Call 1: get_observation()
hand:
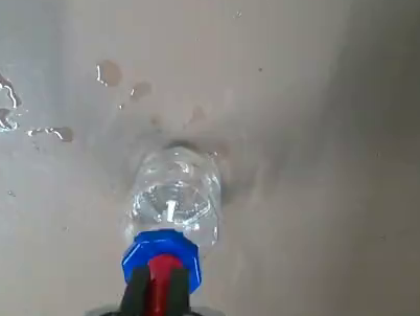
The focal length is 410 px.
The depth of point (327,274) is 0.30 m.
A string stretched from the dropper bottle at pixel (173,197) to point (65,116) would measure 0.11 m.
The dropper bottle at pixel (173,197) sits 0.21 m from the camera.
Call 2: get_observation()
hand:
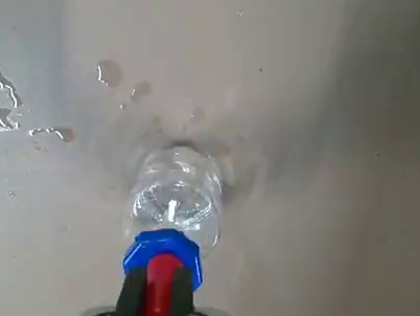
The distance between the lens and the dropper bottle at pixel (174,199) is 0.21 m.
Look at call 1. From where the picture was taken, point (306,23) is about 0.25 m away.
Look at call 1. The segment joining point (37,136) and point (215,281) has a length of 0.17 m.
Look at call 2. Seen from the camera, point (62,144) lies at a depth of 0.27 m.
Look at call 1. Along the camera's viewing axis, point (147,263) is 0.17 m out.
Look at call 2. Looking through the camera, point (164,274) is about 0.16 m away.
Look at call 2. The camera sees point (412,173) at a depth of 0.28 m.
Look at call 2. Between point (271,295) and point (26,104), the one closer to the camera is point (26,104).
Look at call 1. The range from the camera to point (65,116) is 0.27 m.
